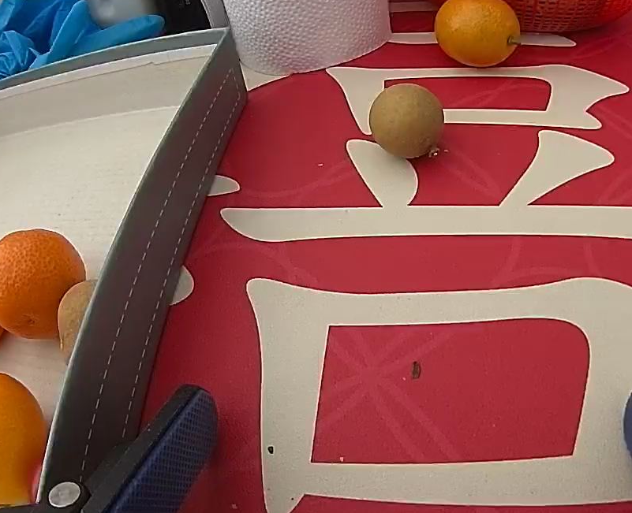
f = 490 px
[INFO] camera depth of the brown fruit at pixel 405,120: 148mm.
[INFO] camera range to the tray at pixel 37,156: 217mm.
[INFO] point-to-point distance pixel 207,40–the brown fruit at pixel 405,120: 95mm.
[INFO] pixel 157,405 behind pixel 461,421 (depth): 20mm.
